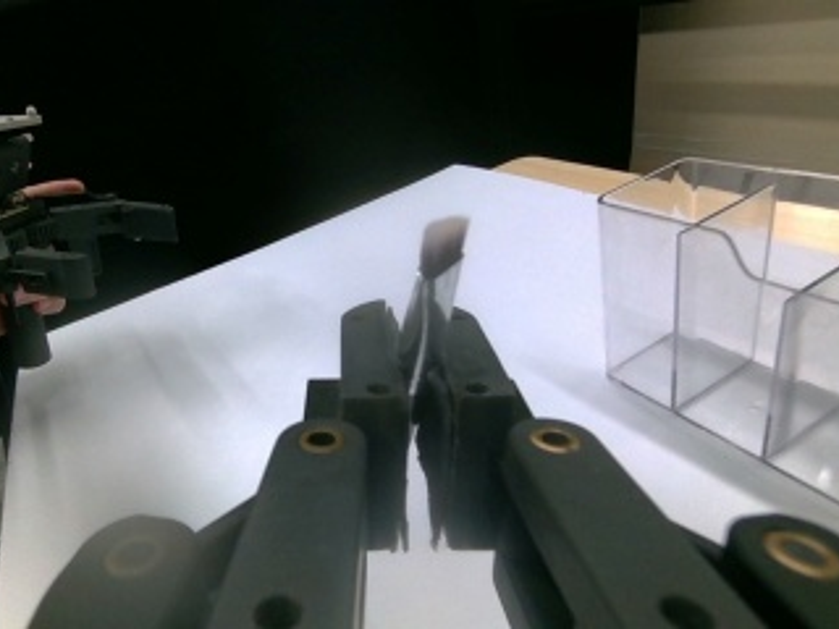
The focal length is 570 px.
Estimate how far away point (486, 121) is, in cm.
114.0
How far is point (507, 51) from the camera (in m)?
1.11
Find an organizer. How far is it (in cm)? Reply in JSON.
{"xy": [735, 273], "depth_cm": 20.7}
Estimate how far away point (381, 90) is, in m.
1.04
